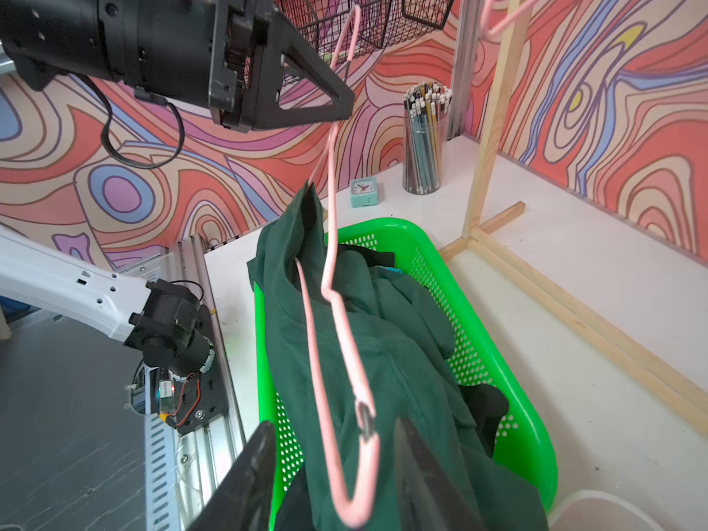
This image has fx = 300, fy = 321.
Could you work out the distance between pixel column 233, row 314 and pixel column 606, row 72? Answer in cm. ~74.6 centimeters
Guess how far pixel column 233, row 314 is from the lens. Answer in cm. ~51.8 centimeters
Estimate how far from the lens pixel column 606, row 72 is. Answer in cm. ~52.6 centimeters
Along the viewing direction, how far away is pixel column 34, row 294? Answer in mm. ~298 millimeters
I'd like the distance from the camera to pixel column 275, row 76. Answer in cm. ~19.5 centimeters
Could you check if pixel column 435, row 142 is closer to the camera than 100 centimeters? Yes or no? Yes
